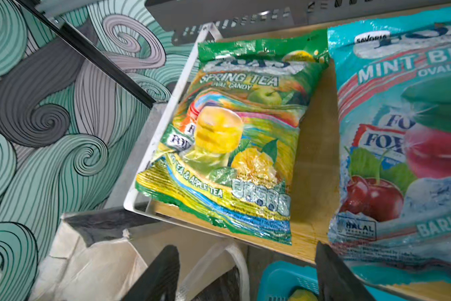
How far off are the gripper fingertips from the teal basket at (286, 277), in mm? The gap is 323 mm.
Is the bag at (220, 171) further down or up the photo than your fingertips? In the photo, the bag at (220, 171) appears further up.
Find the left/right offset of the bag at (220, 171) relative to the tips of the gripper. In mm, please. 14 mm left.
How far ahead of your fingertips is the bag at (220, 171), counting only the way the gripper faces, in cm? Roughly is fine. Something like 6 cm.
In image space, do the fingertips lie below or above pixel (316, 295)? In the image, the fingertips are above pixel (316, 295).
